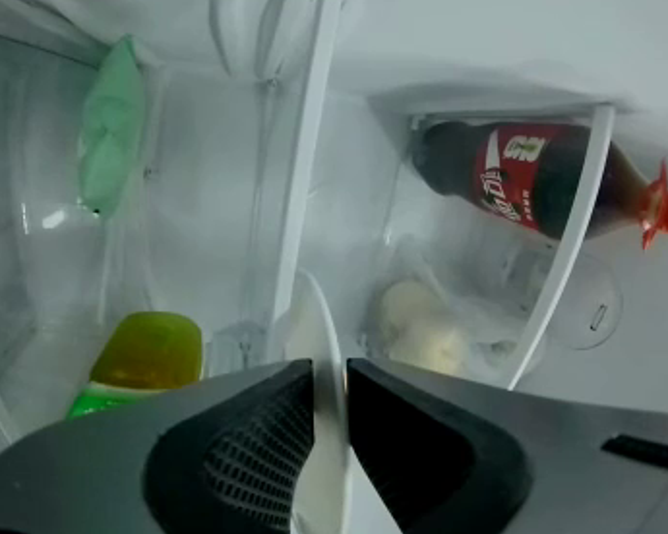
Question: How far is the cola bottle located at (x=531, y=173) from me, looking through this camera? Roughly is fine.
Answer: 21 cm.

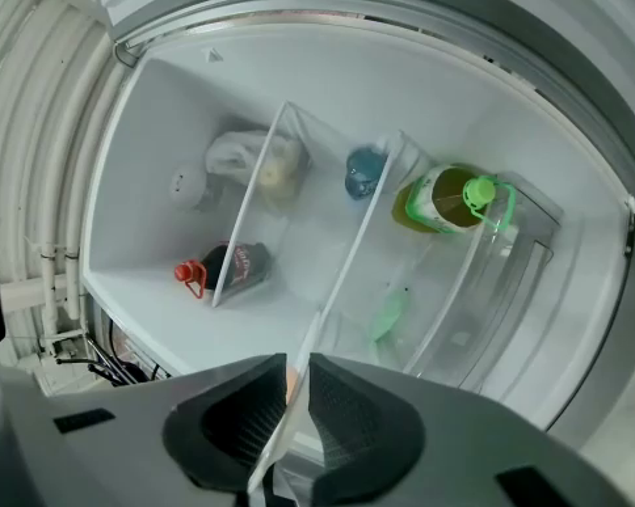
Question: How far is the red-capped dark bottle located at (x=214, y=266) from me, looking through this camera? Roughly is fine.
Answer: 35 cm.

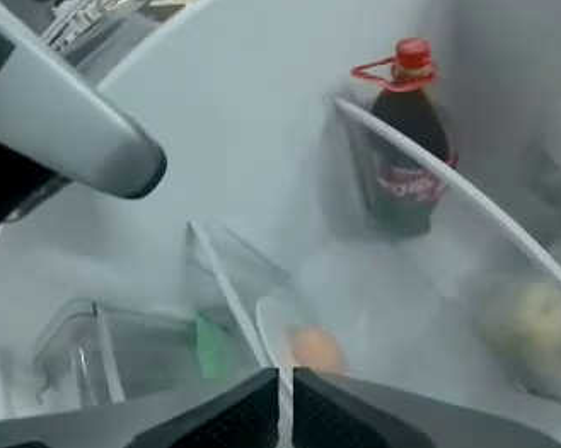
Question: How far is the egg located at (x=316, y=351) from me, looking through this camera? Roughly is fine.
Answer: 21 cm.

